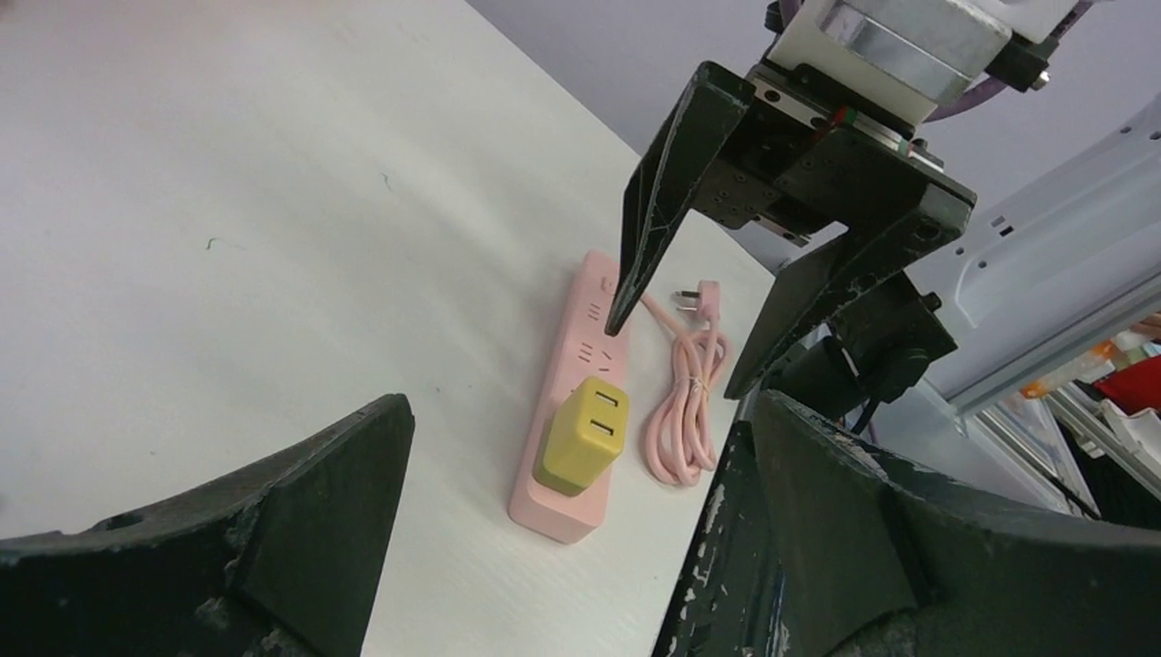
Which is nearer in depth, the pink power strip or the yellow plug?
Answer: The yellow plug.
How long is the yellow plug in reality, in inches?
Answer: 2.3 inches.
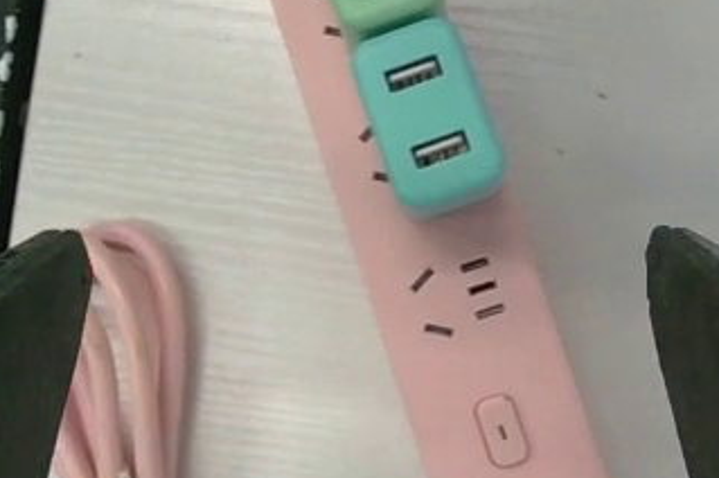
How long is the teal plug seen at (433, 127) in reality, in inches?
Answer: 1.6 inches.
